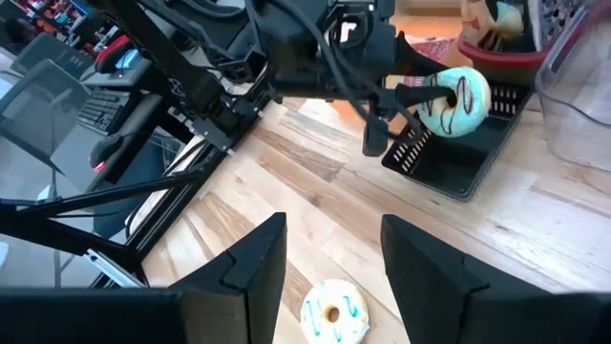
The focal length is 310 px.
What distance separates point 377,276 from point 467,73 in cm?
25.8

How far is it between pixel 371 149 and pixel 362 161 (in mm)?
149

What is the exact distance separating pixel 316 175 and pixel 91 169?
30.62 inches

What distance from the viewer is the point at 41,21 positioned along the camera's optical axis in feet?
10.871

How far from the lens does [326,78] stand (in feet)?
1.080

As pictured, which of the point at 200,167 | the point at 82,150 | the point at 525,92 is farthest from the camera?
the point at 82,150

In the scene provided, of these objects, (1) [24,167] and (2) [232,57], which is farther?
(1) [24,167]

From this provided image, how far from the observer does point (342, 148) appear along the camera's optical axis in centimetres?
51.8

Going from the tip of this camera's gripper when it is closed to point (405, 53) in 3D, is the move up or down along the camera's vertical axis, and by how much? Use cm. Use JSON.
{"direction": "up", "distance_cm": 15.1}

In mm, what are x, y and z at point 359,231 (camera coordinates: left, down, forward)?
(-73, 79, 425)

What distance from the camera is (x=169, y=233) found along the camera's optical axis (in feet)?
2.191

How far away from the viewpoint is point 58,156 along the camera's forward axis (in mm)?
1227

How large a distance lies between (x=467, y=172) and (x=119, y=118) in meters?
1.002

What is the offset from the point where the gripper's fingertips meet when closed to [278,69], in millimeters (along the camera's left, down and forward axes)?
(40, -127, 212)

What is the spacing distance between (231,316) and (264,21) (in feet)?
0.895

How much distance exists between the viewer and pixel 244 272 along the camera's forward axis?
66mm

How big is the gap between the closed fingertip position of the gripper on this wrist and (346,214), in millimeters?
348

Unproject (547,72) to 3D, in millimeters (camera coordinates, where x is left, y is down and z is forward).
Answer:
(-233, -98, 297)

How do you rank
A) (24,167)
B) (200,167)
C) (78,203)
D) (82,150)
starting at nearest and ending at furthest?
(78,203) → (200,167) → (82,150) → (24,167)

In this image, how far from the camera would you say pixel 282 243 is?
0.303 feet

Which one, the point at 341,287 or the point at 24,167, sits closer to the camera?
the point at 341,287

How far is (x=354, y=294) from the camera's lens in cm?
35.9

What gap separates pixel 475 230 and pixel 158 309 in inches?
14.90

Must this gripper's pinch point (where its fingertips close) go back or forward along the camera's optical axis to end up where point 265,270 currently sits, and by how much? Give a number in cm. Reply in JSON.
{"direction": "back", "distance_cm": 3.3}

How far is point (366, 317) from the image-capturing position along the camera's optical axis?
0.347 metres

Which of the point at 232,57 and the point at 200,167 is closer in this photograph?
the point at 232,57

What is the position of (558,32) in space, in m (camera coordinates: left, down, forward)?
(-0.259, -0.146, 0.316)
